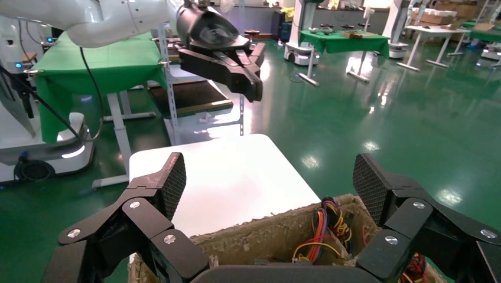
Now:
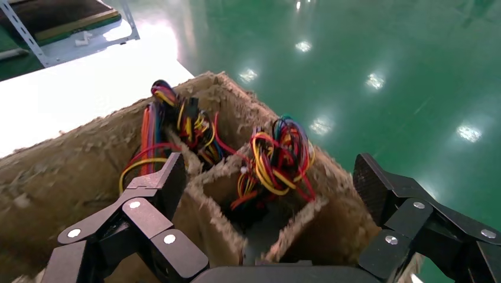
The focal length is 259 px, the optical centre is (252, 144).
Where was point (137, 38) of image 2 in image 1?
[242, 123]
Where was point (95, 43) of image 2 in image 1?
[211, 122]
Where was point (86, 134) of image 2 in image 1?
[282, 217]
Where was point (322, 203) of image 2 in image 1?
out of view
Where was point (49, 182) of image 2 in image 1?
[257, 240]
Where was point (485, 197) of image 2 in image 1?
out of view
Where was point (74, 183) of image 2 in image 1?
[265, 243]
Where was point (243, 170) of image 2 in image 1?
hidden
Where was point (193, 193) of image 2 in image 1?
hidden
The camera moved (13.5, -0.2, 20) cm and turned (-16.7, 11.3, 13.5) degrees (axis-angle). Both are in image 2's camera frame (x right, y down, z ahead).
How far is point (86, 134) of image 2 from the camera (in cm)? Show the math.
Match in image 1: (282, 217)
Lens distortion: small
Without the rotation = (282, 217) rotated by (16.7, -11.3, -13.5) degrees = (238, 137)
Disparity in x = 238 - 86 = 152 px
Pixels from centre = 238 - 252 = -14 px
Depth = (focal length · move right - pixels from centre · move ahead) / disparity = (259 · 13.5 - (-14) · 20) / 152 = (3496.5 - (-280)) / 152 = 3776.5 / 152 = 24.8 cm
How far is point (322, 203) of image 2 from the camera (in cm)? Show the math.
Match in image 1: out of view, so can't triangulate
Depth by eye ≈ 22.4 cm
